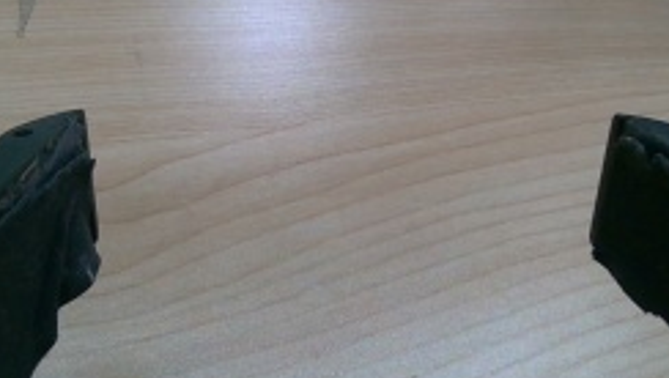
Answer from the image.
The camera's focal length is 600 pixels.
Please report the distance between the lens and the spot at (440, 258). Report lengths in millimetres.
149

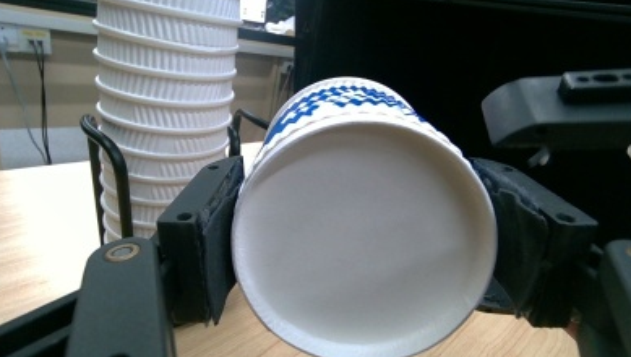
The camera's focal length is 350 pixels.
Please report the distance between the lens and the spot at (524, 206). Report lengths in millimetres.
75

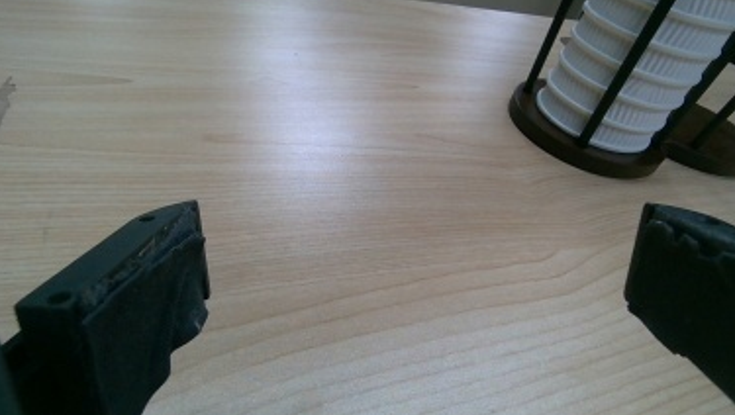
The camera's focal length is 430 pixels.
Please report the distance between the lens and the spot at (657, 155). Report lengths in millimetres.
273

